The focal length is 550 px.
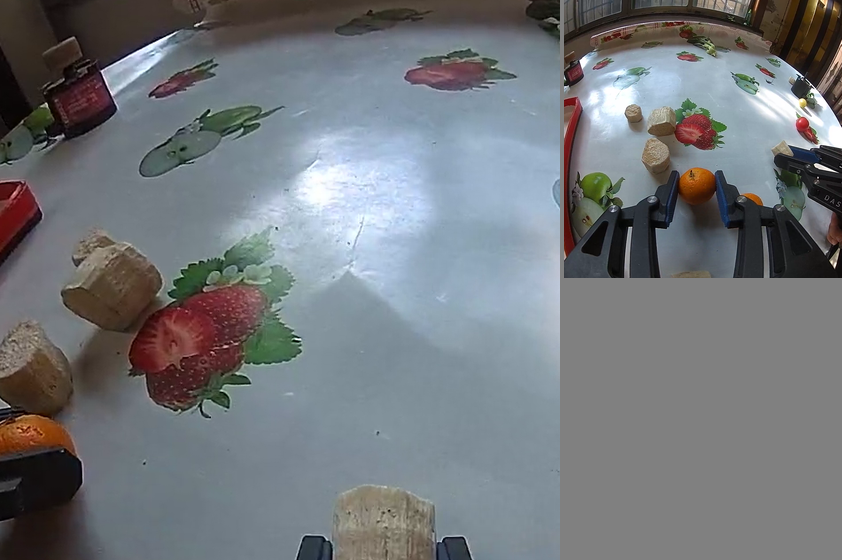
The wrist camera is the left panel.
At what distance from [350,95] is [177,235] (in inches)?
6.38

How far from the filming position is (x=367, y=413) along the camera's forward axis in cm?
16.1

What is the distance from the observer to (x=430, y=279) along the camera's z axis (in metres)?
0.197

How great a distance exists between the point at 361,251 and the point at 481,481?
0.112m

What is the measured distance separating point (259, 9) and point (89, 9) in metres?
1.634

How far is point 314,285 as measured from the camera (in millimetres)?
214

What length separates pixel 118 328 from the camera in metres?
0.228

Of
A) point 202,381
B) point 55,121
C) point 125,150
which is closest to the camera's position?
point 202,381

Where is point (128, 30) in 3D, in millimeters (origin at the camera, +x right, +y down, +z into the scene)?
(-594, -959, 1861)

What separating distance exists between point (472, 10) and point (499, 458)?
0.499 m

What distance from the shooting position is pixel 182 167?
1.116 feet

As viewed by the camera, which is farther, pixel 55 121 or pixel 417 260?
pixel 55 121

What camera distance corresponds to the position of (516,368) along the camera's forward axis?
0.156 meters

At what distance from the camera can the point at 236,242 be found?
0.253m

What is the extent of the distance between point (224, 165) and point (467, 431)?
0.227 m

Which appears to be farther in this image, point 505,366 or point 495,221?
point 495,221

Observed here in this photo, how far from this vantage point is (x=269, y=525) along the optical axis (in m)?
0.141

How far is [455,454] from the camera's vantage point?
5.54 inches

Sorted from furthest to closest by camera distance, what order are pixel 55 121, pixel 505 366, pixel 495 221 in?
pixel 55 121 > pixel 495 221 > pixel 505 366

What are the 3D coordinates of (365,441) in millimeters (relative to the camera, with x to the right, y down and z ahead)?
(25, 47, 153)

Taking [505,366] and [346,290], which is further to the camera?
[346,290]

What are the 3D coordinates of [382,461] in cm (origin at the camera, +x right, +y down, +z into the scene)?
(2.9, 5.1, 14.7)

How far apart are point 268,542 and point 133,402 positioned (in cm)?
8.2
